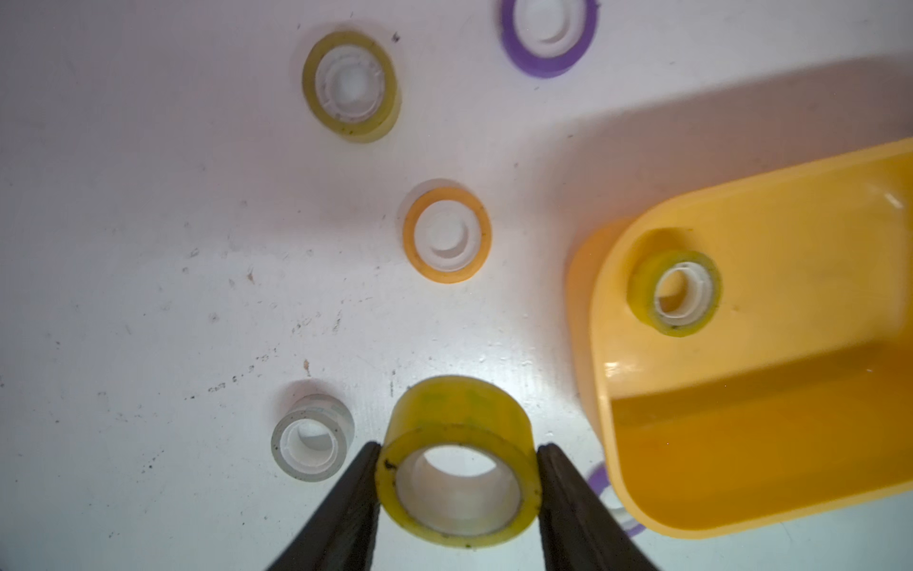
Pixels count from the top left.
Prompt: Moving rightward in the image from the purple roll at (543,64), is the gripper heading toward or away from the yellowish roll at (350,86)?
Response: away from

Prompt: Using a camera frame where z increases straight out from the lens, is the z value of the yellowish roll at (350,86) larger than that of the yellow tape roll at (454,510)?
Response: yes

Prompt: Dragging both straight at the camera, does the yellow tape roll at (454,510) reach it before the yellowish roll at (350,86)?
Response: yes

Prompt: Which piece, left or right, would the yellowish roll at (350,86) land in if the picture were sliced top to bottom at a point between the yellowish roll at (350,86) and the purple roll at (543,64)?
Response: left

